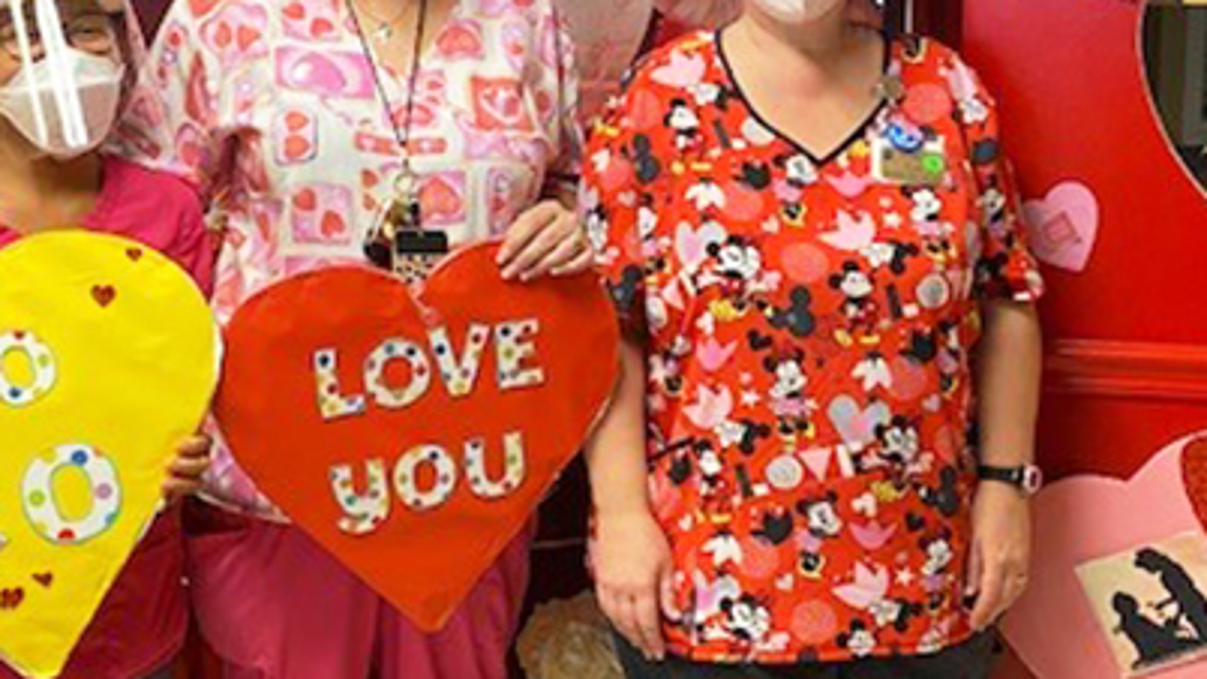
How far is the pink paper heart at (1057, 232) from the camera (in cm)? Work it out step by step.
Edges: (1067, 180), (1067, 272)
Real size ~ 10.0 cm
Size in the image = 272 - 180 = 92 px
Focal length ~ 1860 px
Distance = focal length * real size / size in the image = 1860 * 10.0 / 92 = 202.2 cm
